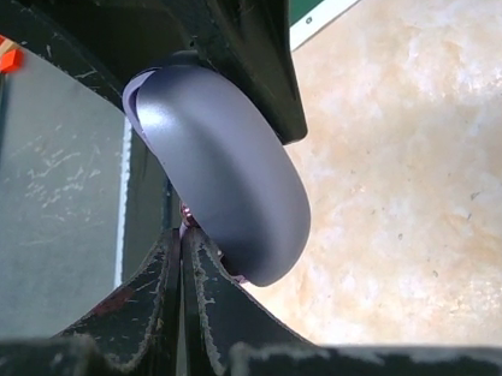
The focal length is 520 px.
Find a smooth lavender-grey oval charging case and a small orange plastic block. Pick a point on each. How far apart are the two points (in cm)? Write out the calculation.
Smooth lavender-grey oval charging case: pixel (199, 123), depth ≈ 11.8 cm
Small orange plastic block: pixel (11, 61), depth ≈ 76.2 cm
Difference across the image ≈ 31.1 cm
Depth difference = 76.2 - 11.8 = 64.4 cm
Straight-line distance = sqrt(difference across the image^2 + depth difference^2) = sqrt(31.1^2 + 64.4^2) = 71.5 cm
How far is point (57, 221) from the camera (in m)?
0.576
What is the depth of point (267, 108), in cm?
14.6
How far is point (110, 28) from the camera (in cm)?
15.8
